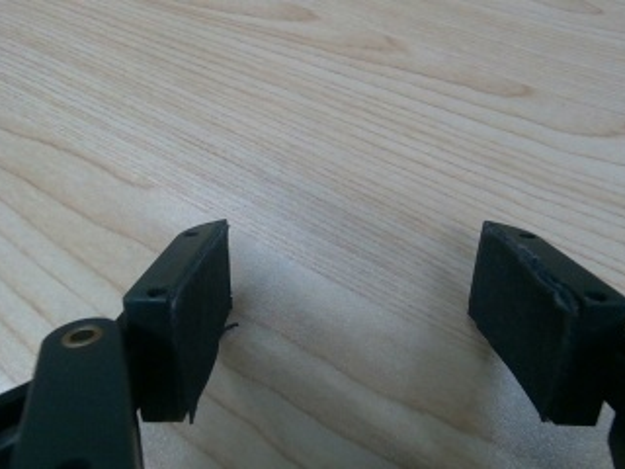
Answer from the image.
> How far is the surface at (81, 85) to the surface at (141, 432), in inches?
approx 4.6 inches
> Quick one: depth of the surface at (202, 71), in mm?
149 millimetres or so.
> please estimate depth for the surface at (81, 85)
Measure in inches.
The depth is 5.8 inches.
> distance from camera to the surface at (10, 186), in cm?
Roughly 12.5 centimetres from the viewpoint.
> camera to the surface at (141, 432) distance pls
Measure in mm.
Maybe 93 millimetres.
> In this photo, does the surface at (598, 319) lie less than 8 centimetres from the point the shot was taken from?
yes
